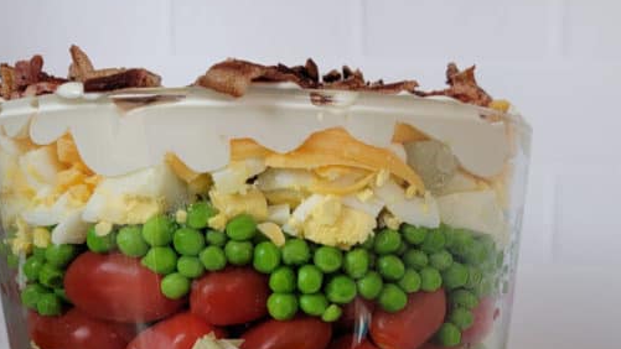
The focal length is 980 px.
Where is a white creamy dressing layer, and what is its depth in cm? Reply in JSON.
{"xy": [251, 116], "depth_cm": 33.3}
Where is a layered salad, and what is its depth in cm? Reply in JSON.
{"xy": [247, 265], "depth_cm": 34.0}
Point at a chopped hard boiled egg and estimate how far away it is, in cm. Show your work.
Location: (136, 196)
Edge pixels: (83, 211), (185, 185)
Size in the image = √((185 - 83)² + (211 - 185)²) = 105 px
Actual size ≈ 3.7 cm
Distance from the camera = focal length · actual size / size in the image = 980 · 3.7 / 105 = 34.5 cm
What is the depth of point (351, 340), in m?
0.358
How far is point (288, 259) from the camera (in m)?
0.340
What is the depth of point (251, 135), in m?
0.334
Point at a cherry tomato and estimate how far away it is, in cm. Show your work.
Location: (117, 288)
Edge pixels: (65, 272), (179, 308)
Size in the image = √((179 - 65)² + (308 - 272)²) = 120 px
Actual size ≈ 4.3 cm
Distance from the camera = focal length · actual size / size in the image = 980 · 4.3 / 120 = 35.1 cm
